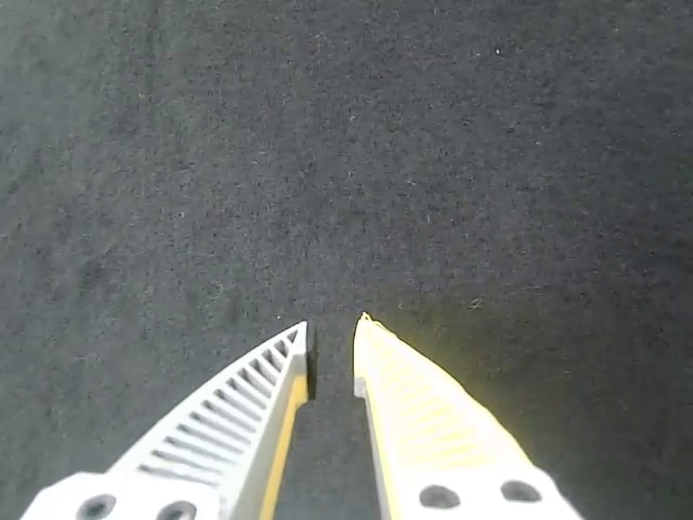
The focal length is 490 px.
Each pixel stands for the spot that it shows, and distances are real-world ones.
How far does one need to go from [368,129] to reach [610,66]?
0.292ft

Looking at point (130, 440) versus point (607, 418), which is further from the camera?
point (130, 440)

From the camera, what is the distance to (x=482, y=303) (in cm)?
15.9

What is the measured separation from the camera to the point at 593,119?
172 mm

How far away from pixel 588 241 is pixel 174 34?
185mm

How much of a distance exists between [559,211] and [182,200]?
0.443 feet

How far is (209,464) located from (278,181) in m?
0.120

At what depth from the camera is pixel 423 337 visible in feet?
0.519

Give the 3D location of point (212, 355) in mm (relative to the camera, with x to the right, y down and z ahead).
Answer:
(-42, 35, 168)

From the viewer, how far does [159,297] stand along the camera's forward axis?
0.582 feet

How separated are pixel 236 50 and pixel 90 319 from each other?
122 millimetres

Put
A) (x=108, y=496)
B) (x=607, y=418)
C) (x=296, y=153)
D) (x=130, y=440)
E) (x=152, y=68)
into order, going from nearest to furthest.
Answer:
(x=108, y=496) < (x=607, y=418) < (x=130, y=440) < (x=296, y=153) < (x=152, y=68)

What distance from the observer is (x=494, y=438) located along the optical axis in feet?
0.277

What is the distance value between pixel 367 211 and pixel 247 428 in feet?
0.331

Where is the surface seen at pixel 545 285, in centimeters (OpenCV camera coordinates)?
(6.7, 1.0, 15.7)

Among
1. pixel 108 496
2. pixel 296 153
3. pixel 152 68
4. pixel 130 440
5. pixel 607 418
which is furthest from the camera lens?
pixel 152 68

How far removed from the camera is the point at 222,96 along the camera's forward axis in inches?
7.88

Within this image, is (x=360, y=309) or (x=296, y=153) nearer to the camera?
(x=360, y=309)

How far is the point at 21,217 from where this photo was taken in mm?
197

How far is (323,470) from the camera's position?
151 mm

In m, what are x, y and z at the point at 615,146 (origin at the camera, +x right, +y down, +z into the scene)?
(0.095, -0.036, 0.168)

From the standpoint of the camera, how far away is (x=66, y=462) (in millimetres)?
165

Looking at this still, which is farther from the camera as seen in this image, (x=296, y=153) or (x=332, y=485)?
(x=296, y=153)
